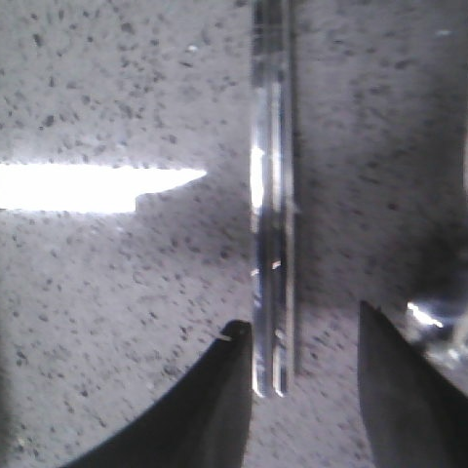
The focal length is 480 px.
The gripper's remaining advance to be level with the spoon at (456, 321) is 0.04 metres.
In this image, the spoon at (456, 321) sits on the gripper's right.
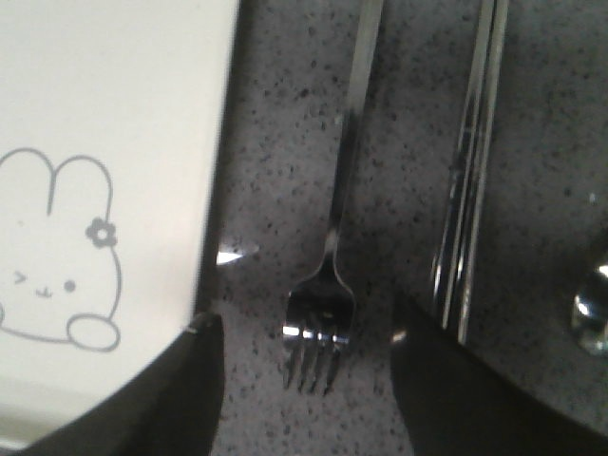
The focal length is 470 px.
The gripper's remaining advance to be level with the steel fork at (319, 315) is 0.05 metres.
